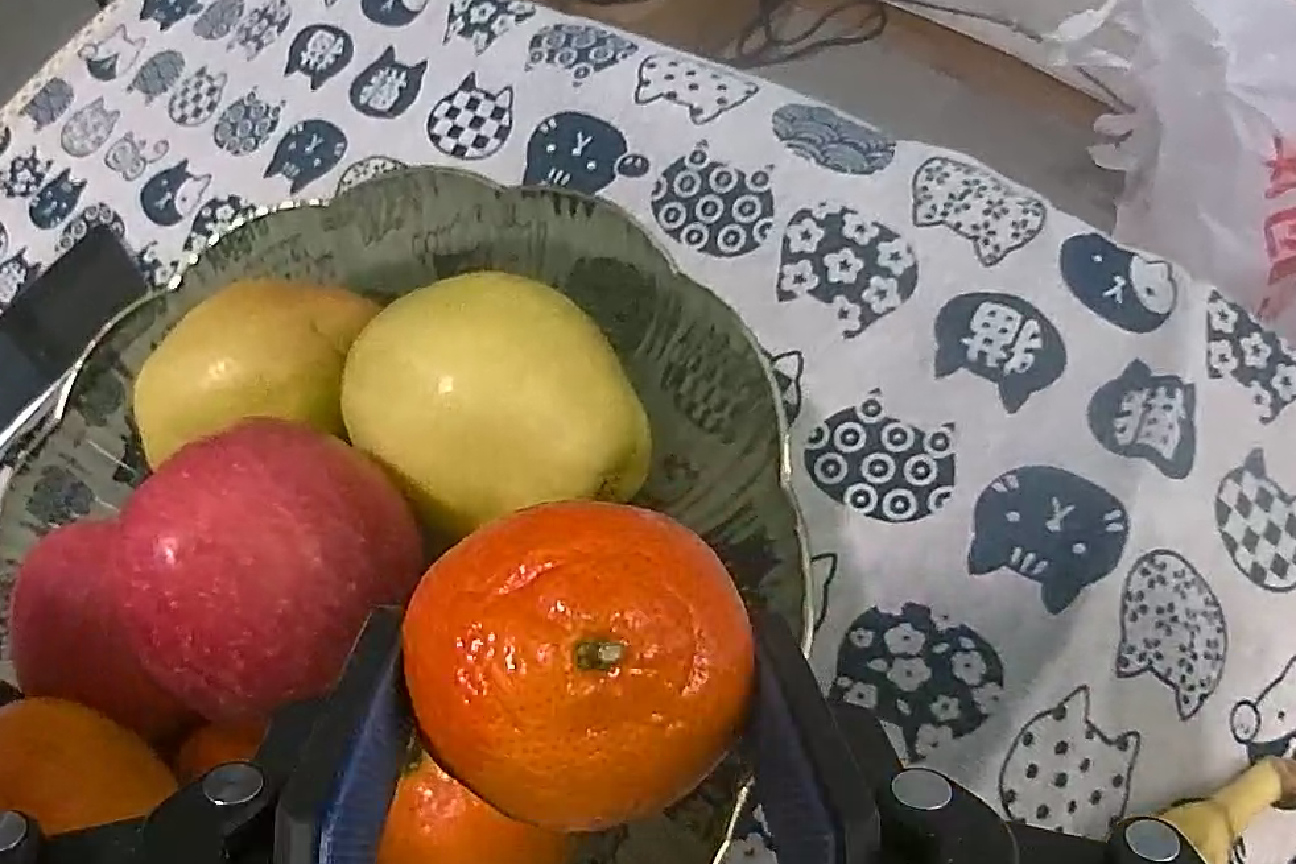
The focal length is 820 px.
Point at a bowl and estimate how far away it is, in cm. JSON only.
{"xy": [723, 484], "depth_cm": 18.2}
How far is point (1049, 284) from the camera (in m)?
0.201
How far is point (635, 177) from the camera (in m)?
0.256
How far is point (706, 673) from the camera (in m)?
0.093
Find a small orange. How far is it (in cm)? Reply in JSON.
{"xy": [577, 645], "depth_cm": 9.0}
